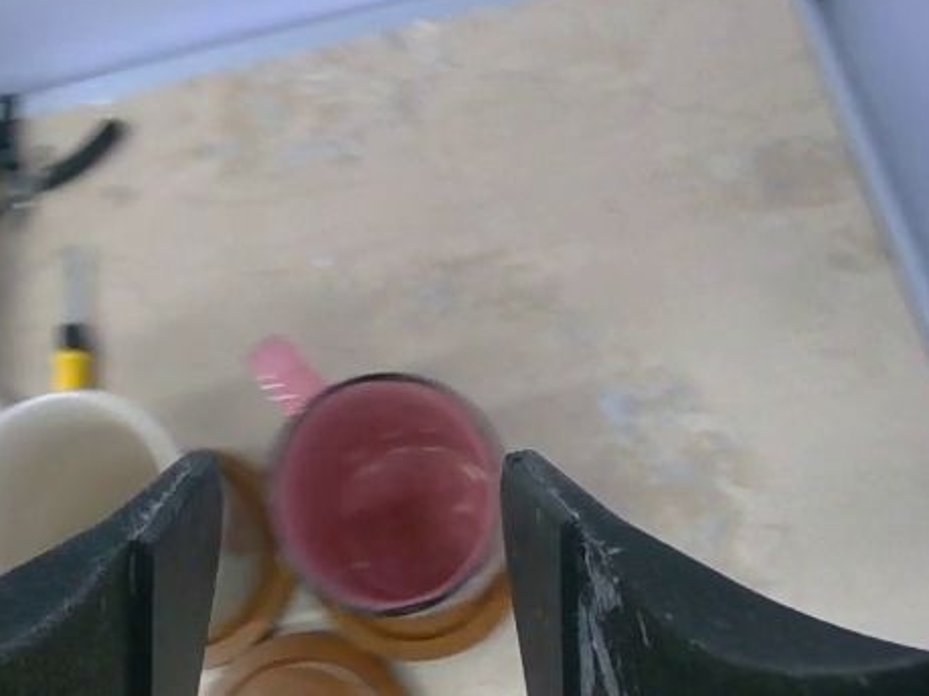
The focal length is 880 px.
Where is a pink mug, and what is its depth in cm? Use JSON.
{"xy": [387, 454], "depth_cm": 41.3}
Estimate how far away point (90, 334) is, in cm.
49.5
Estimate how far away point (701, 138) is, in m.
0.476
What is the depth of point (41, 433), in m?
0.333
